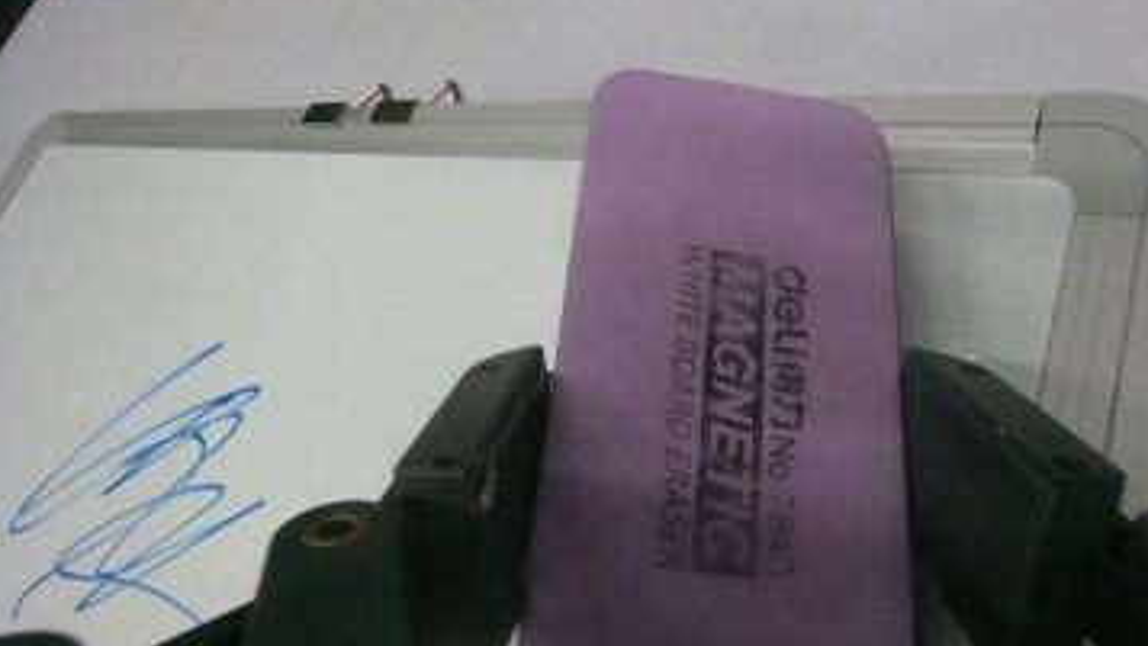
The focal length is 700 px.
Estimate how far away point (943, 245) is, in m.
0.131
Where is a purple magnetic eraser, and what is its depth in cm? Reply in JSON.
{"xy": [715, 631], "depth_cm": 8.1}
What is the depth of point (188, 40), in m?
0.331
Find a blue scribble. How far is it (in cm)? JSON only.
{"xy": [168, 522], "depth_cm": 19.1}
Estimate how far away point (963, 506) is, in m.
0.079
